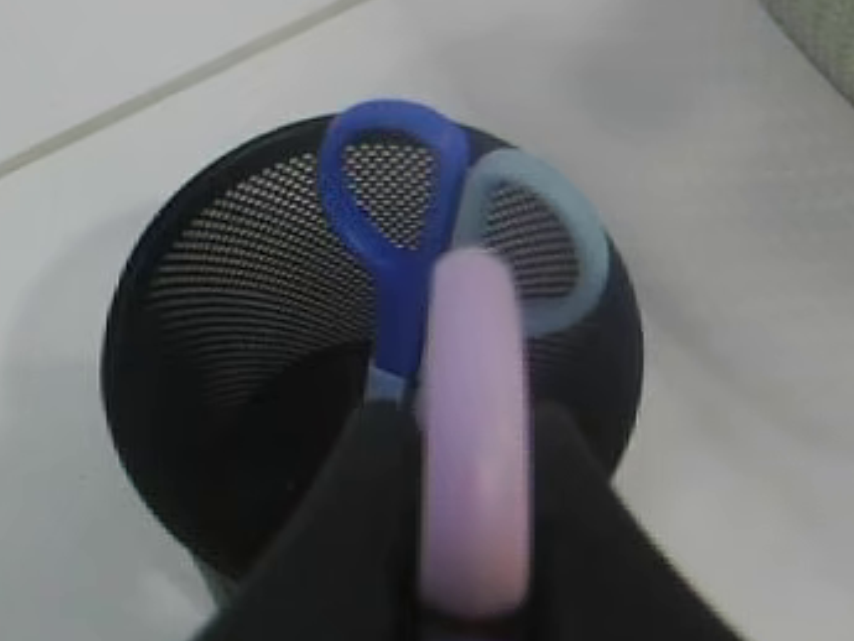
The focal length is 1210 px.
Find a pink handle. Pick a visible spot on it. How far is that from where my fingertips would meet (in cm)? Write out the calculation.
Where the fingertips would meet: pixel (460, 492), depth ≈ 12.0 cm
Pink handle: pixel (476, 379), depth ≈ 9.5 cm
Forward = object depth − fingertip depth = 9.5 − 12.0 = -2.5 cm
Right of the fingertips ≈ 0.1 cm
Down from the fingertips ≈ -1.5 cm
Straight-line distance = √(forward² + right² + down²) = √((-2.5)² + 0.1² + (-1.5)²) = 2.9 cm
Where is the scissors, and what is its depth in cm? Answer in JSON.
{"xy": [466, 194], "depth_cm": 19.6}
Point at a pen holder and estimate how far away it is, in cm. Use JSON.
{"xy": [241, 318], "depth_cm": 23.8}
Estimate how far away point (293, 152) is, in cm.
20.5
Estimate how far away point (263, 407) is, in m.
0.275
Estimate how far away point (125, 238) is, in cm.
30.7
